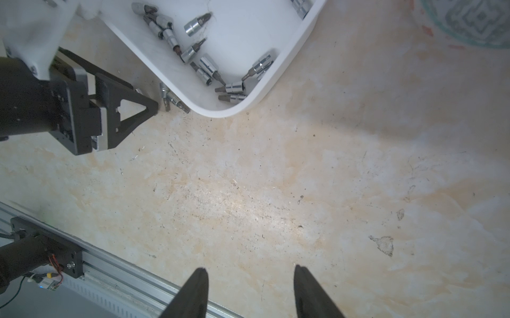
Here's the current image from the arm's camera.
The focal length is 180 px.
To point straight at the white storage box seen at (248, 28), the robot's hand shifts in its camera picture up.
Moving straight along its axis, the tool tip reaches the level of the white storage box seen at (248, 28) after 17.9 centimetres.
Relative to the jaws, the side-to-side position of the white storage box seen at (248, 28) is 0.5 centimetres left.
